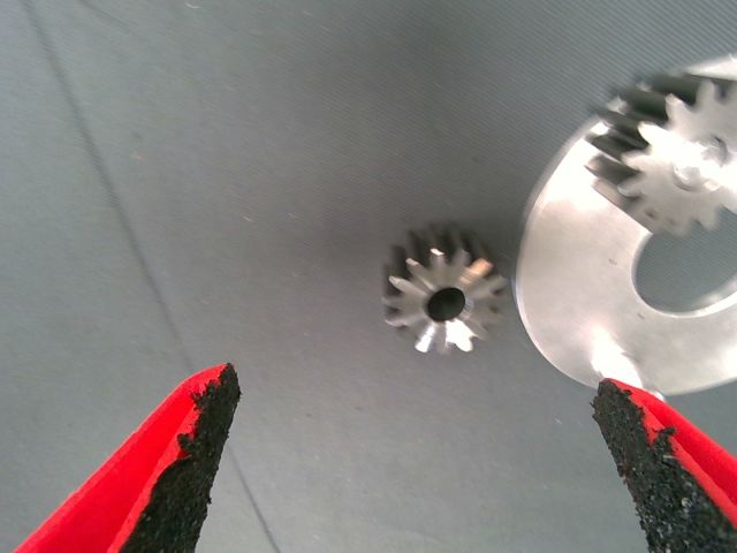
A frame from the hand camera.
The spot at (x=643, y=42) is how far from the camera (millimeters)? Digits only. 136
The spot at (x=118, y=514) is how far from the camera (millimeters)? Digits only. 61
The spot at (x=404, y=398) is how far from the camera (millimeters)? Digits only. 205
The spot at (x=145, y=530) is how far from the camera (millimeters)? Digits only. 61
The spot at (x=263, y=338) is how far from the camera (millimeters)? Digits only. 190
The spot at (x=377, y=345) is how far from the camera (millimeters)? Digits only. 191
